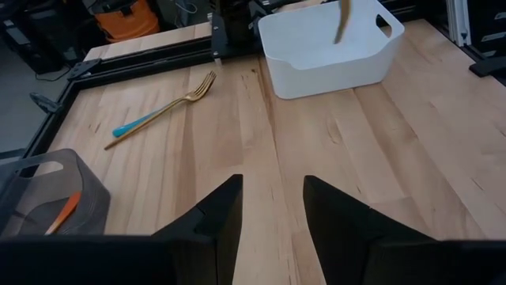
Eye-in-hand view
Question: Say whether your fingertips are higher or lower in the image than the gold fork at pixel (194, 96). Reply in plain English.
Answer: The fingertips are lower in the image.

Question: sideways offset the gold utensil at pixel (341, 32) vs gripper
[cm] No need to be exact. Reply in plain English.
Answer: With respect to the gripper tips, the lateral displacement of the gold utensil at pixel (341, 32) is 15 centimetres right.

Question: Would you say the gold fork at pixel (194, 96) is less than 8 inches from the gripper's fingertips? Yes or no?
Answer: no

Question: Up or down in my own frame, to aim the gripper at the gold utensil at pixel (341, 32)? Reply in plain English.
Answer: To aim directly at the gold utensil at pixel (341, 32), the end effector must shift, in its own frame, up.

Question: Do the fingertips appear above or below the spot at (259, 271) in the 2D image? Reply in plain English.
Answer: The fingertips appear above the spot at (259, 271) in the 2D image.

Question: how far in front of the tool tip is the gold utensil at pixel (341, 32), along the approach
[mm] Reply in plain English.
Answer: Along where the gripper points, the separation between its tips and the gold utensil at pixel (341, 32) is 409 millimetres.

